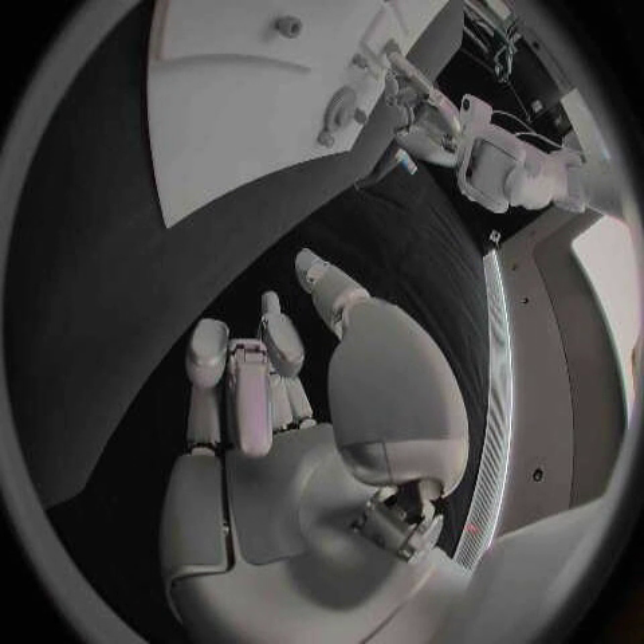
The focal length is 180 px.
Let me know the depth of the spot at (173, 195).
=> Approximately 10.5 cm.
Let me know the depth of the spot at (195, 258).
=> Approximately 18.7 cm.
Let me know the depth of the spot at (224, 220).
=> Approximately 19.5 cm.
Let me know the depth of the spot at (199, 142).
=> Approximately 9.3 cm.
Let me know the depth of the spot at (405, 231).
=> Approximately 116.1 cm.
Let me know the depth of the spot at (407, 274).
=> Approximately 99.8 cm.
